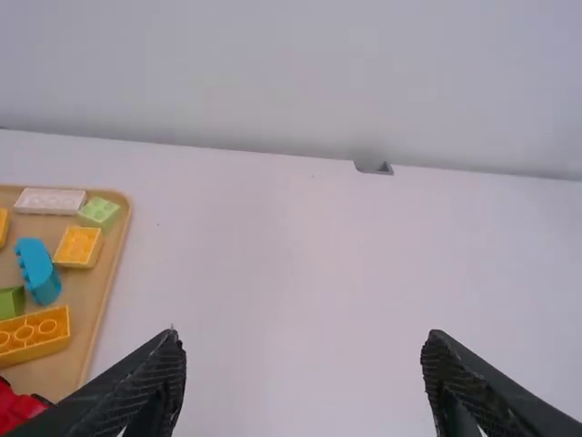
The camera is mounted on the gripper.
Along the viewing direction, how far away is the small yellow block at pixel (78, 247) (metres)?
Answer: 0.354 metres from the camera.
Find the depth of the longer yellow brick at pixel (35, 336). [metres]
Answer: About 0.290 metres from the camera.
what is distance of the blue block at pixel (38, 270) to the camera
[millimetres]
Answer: The camera is 316 millimetres from the blue block at pixel (38, 270).
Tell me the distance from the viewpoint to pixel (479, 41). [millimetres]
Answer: The camera is 503 millimetres from pixel (479, 41).
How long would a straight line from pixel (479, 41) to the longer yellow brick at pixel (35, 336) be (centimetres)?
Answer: Close to 63.0 centimetres.
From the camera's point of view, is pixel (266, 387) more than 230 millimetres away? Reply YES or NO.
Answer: YES.
